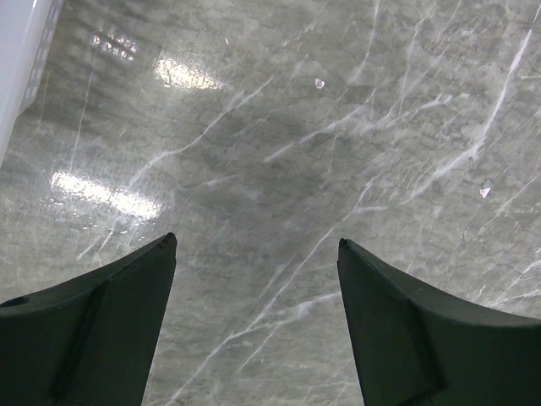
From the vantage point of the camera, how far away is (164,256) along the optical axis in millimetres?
134

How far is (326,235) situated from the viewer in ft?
0.873

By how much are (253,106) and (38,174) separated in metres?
0.148

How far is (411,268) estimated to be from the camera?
0.957ft

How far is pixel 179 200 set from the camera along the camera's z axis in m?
0.235

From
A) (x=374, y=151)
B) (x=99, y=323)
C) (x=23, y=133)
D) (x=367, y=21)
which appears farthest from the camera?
(x=374, y=151)

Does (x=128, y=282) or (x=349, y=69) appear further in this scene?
(x=349, y=69)

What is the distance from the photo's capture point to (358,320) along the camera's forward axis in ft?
0.377

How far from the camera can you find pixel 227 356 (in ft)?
0.919

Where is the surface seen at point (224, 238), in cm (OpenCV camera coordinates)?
(-3.4, 2.5, 25.0)

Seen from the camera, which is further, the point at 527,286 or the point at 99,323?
the point at 527,286

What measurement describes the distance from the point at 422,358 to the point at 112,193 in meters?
0.214

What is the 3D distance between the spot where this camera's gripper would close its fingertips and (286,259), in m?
0.120

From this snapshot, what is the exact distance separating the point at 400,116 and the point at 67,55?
229 millimetres

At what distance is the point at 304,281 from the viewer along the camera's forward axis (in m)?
0.274

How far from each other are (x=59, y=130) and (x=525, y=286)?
0.425 metres

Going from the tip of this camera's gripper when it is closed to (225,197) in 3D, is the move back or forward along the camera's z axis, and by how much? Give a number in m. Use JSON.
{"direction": "forward", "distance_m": 0.092}

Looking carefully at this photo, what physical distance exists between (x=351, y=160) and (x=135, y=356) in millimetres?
198

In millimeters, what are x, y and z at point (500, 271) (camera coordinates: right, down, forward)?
(221, 63, 313)

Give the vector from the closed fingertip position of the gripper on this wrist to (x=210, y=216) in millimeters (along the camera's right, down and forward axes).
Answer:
(-38, -10, 94)

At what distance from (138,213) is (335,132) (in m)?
0.153

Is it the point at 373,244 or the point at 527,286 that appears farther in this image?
the point at 527,286

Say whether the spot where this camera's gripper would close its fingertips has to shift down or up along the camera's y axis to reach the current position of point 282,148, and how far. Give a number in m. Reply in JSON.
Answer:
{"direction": "up", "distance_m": 0.059}

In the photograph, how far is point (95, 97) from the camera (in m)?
0.207

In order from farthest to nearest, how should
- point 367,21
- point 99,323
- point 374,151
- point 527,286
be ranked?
point 527,286, point 374,151, point 367,21, point 99,323

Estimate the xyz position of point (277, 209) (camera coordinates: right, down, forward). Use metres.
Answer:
(0.006, 0.003, 0.252)

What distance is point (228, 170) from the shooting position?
23.6cm
